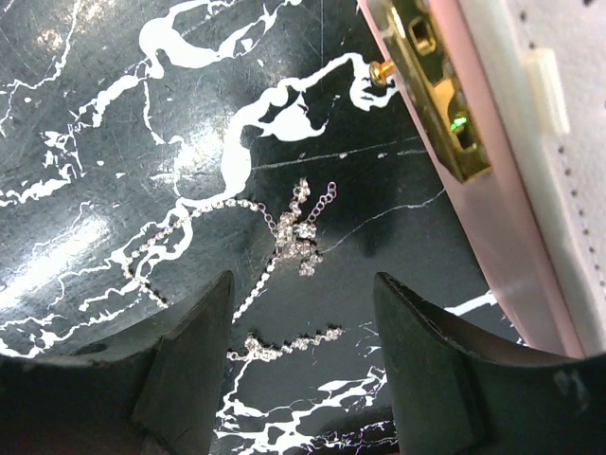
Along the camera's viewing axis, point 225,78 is 5.1in out.
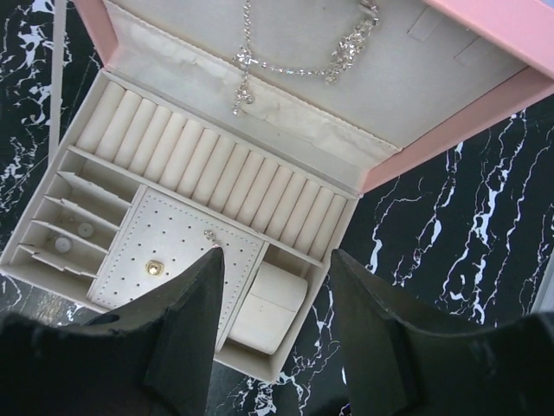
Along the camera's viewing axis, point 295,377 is 14.0in out.
